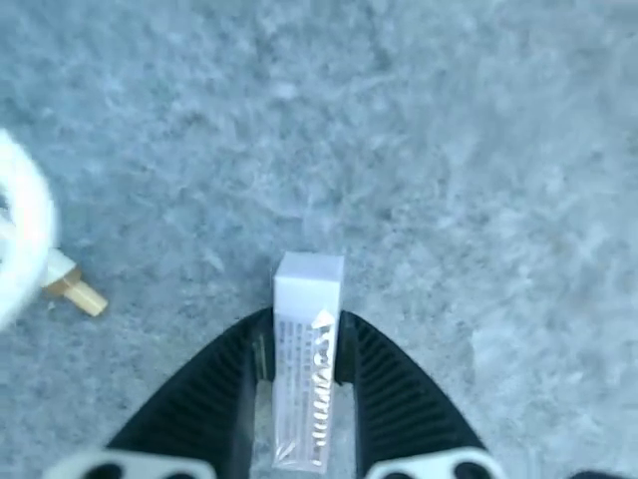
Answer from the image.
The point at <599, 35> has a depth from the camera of 0.104 meters.
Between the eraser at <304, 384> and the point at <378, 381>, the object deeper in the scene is the eraser at <304, 384>.
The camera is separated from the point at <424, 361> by 0.139 meters.
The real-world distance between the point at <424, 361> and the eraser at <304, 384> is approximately 0.040 meters.
